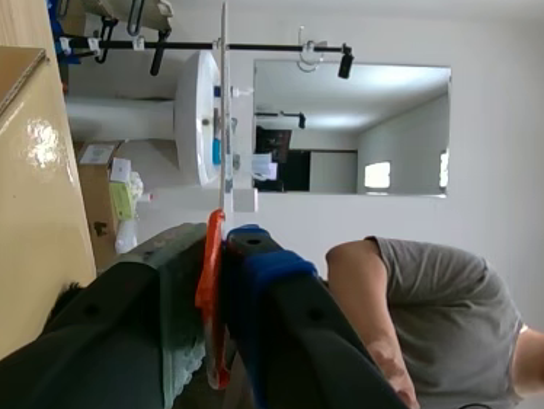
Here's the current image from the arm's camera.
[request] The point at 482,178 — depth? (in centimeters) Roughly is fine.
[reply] 247 cm
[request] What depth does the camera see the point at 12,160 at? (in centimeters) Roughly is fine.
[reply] 17 cm
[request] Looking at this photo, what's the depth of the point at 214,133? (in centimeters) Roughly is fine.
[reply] 244 cm
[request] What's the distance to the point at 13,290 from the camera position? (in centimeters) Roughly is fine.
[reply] 18 cm
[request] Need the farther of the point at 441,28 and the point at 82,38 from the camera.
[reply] The point at 441,28
